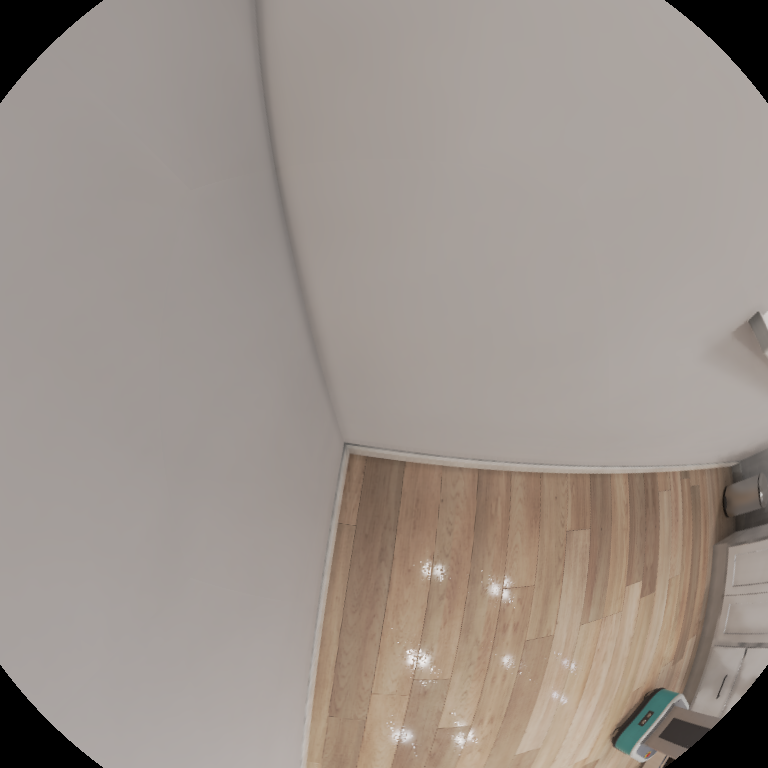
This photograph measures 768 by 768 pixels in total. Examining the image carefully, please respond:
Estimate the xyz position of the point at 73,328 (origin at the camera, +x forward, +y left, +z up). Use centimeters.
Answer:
(6.0, 11.6, 2.1)

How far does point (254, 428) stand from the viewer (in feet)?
0.819

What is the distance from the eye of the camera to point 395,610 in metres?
0.766

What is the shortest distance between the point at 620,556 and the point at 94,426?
5.259 ft

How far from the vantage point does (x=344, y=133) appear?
0.507 ft

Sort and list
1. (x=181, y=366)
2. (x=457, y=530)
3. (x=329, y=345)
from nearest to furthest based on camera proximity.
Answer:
(x=181, y=366), (x=329, y=345), (x=457, y=530)

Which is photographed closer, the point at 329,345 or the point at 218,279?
the point at 218,279

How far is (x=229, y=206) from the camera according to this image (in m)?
0.144

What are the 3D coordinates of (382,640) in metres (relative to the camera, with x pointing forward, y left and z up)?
(0.709, 0.005, -0.883)

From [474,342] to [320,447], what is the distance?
36.8 cm

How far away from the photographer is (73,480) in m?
0.061

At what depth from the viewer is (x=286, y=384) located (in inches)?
12.81

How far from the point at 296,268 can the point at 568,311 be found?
1.040 feet

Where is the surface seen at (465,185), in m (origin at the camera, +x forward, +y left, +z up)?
(0.184, -0.065, 0.158)

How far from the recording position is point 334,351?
43.7 centimetres

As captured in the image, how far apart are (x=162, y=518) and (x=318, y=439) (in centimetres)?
42.0

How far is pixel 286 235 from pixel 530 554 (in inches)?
47.08

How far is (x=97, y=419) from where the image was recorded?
77 millimetres

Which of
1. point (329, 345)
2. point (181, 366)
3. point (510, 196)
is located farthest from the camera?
point (329, 345)

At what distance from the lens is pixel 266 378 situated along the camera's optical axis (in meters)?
0.265

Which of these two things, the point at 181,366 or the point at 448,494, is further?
the point at 448,494

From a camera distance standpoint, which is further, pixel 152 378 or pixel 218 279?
pixel 218 279

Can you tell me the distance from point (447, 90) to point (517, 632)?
1361 mm
